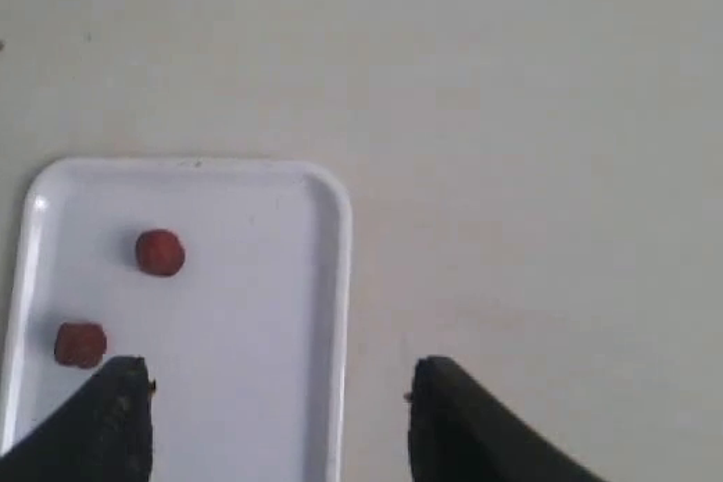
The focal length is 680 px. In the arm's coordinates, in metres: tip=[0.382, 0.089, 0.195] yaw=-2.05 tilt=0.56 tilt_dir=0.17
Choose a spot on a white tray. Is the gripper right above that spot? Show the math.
White tray: pixel (239, 336)
Where the gripper would land: (432, 325)
Error right in the image ≈ -0.096 m
Error up in the image ≈ -0.010 m
Image right, in the arm's axes = (cos(yaw), sin(yaw)) = (cos(-2.05), sin(-2.05)) = (-0.461, -0.887)
Image up, in the arm's axes = (-sin(yaw), cos(yaw)) = (0.887, -0.461)
Move = error right × image right + error up × image up = -0.096 × (-0.461, -0.887) + (-0.010) × (0.887, -0.461) = (0.035, 0.090) m
Goal = tip + move = (0.382, 0.089) + (0.035, 0.090) = (0.417, 0.179) m
Distance to move = √(0.035² + 0.090²) = 0.097 m
Lined up (within 0.02 m)? 0.097 ≥ 0.02, so no
